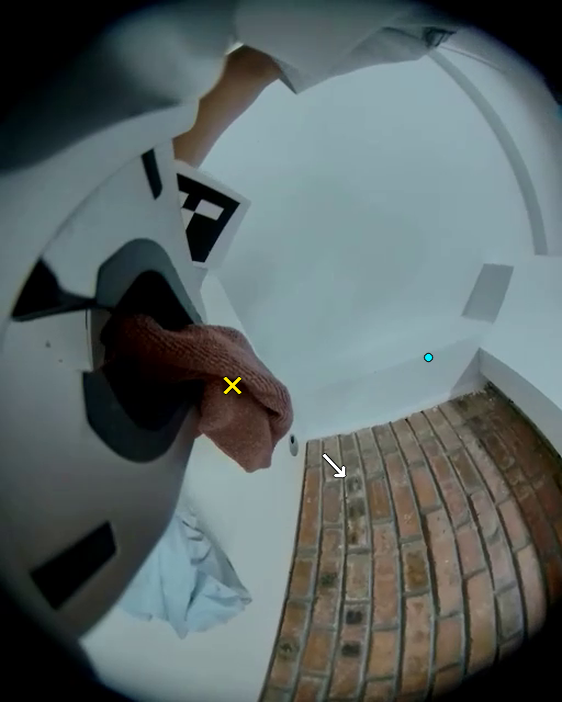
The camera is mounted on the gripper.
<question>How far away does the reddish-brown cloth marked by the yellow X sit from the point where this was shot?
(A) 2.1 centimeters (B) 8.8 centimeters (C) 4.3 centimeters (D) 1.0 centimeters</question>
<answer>B</answer>
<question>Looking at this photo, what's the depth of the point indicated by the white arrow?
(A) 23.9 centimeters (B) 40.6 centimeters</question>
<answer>B</answer>
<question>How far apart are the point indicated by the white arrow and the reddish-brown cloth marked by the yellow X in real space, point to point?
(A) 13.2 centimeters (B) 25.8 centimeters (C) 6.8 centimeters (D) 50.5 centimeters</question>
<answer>D</answer>
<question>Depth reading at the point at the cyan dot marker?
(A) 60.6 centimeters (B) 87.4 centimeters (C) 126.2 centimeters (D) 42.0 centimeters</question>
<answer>D</answer>
